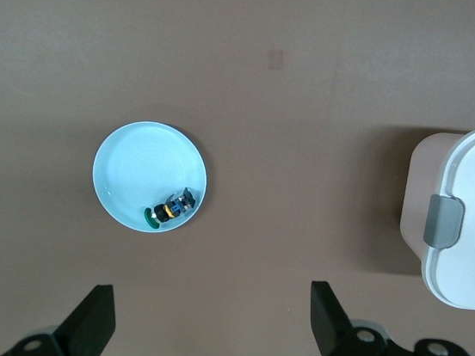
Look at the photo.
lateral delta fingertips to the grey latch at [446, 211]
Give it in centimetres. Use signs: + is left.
-25.6
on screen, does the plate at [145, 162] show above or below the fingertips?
above
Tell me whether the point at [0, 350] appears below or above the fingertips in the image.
below
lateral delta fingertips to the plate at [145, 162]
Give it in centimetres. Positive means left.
13.8
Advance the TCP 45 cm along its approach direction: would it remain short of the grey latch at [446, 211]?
no
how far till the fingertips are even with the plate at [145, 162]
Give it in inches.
15.3
